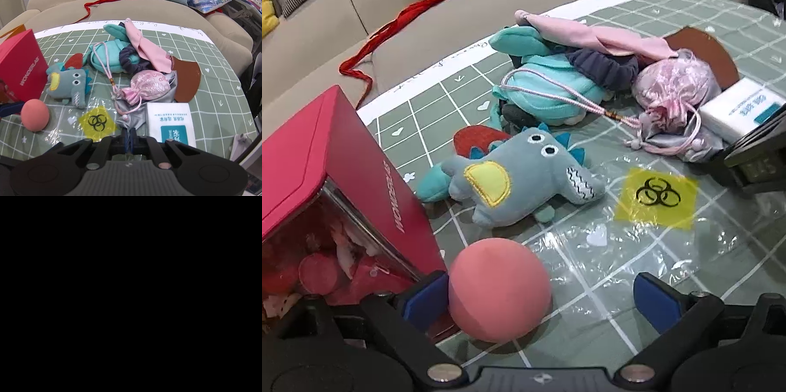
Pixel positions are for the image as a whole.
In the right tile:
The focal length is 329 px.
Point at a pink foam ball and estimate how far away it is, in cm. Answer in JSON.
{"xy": [499, 290], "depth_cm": 13.8}
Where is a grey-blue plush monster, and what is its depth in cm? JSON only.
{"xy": [515, 176], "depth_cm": 19.2}
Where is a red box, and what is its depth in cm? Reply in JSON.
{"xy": [299, 188], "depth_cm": 9.3}
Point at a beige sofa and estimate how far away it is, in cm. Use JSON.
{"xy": [320, 16], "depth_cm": 80.4}
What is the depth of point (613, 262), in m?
0.17
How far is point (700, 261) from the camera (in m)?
0.16
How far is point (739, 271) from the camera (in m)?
0.15
